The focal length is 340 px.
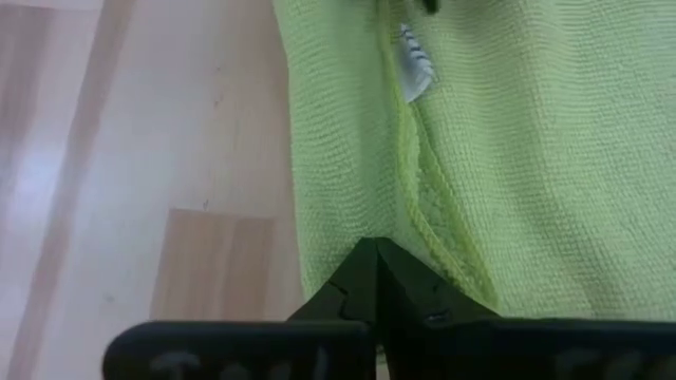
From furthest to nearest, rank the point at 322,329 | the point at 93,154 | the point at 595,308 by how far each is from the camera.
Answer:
1. the point at 93,154
2. the point at 595,308
3. the point at 322,329

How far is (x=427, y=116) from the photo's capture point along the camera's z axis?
0.112 meters

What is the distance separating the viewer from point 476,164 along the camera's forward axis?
10.8cm

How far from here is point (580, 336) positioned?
0.035 m

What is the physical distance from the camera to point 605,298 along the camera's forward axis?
0.330 feet

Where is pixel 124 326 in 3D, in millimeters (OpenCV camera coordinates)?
(-71, 44, 112)

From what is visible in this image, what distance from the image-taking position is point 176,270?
0.373 ft

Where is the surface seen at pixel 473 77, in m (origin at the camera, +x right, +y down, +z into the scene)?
(0.045, -0.039, 0.116)

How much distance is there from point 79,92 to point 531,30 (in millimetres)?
161

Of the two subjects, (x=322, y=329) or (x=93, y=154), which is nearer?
(x=322, y=329)

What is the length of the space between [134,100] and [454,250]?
0.123m

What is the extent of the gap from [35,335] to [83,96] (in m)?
0.084

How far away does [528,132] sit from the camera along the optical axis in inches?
4.29

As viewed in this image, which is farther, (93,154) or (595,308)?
(93,154)

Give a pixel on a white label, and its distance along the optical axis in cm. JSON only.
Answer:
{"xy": [413, 63], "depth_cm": 11.3}

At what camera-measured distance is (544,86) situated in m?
0.110

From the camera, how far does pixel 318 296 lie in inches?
2.64

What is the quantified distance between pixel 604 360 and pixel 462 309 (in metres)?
0.027

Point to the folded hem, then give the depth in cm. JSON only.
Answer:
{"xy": [428, 238], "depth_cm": 10.3}
